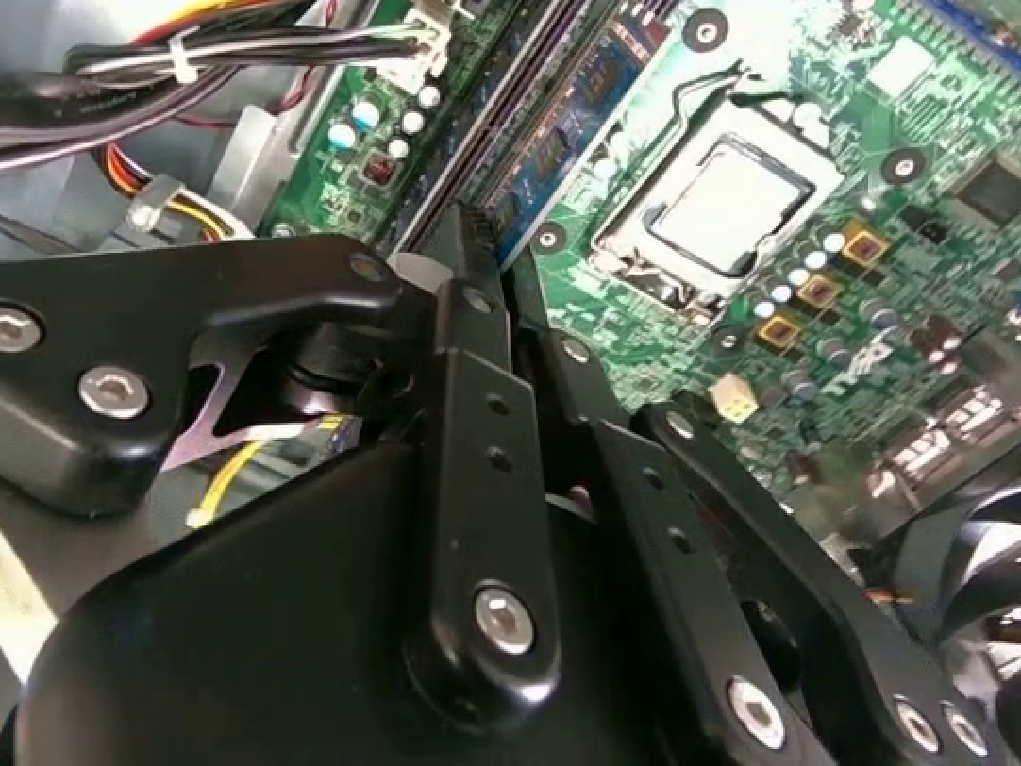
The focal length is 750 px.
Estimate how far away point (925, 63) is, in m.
0.20
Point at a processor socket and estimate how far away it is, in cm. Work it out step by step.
Location: (750, 172)
Edges: (635, 288), (810, 105)
Size in the image = √((810 - 635)² + (288 - 105)²) = 253 px
Actual size ≈ 7.4 cm
Depth = focal length × actual size / size in the image = 750 × 7.4 / 253 = 21.9 cm
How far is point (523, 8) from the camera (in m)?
0.19
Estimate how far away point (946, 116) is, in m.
0.21
